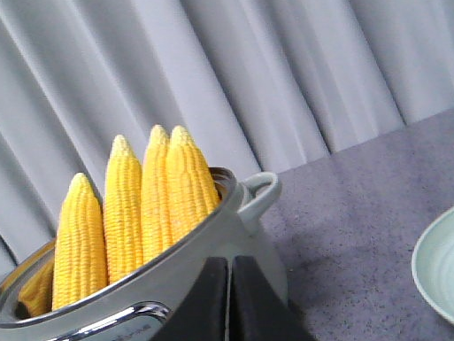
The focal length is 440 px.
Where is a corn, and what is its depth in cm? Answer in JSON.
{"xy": [80, 273], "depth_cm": 41.2}
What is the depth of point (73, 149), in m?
0.86
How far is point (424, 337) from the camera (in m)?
0.32
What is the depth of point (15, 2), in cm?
74.0
